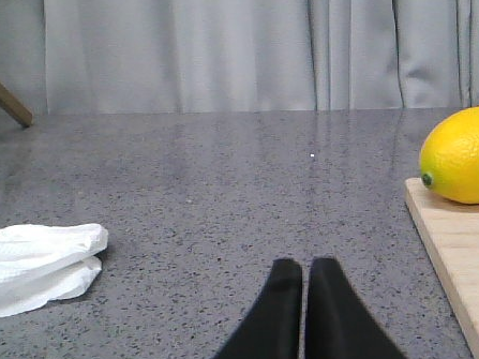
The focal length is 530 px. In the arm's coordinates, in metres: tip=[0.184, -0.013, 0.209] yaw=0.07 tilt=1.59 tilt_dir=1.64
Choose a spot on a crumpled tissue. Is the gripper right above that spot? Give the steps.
Crumpled tissue: pixel (27, 267)
Spot straight below the gripper: below the image
Offset right in the image ≈ -0.156 m
Offset up in the image ≈ 0.173 m
Image right, in the arm's axes = (cos(yaw), sin(yaw)) = (cos(0.07), sin(0.07)) = (0.998, 0.070)
Image up, in the arm's axes = (-sin(yaw), cos(yaw)) = (-0.070, 0.998)
Move = offset right × image right + offset up × image up = -0.156 × (0.998, 0.070) + 0.173 × (-0.070, 0.998) = (-0.168, 0.162) m
Goal = tip + move = (0.184, -0.013) + (-0.168, 0.162) = (0.016, 0.149) m
Length of the move = √((-0.168)² + 0.162²) = 0.233 m
Lined up (within 0.02 m)? 0.233 ≥ 0.02, so no
